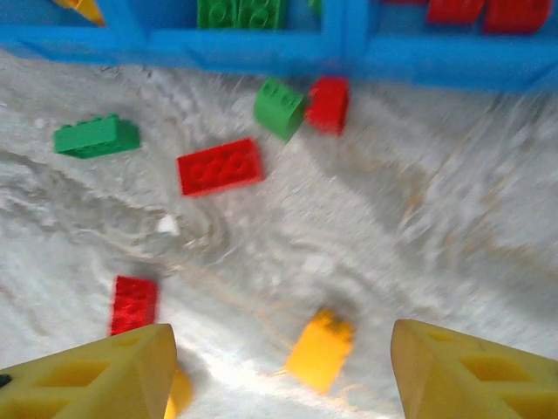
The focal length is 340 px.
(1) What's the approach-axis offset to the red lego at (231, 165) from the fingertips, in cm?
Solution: 17.9 cm
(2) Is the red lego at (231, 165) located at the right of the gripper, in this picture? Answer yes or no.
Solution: no
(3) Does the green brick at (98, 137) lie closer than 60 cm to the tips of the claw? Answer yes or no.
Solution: yes
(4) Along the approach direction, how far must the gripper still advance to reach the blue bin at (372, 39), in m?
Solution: 0.153 m
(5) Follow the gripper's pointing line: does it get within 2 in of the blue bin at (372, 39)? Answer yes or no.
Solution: no
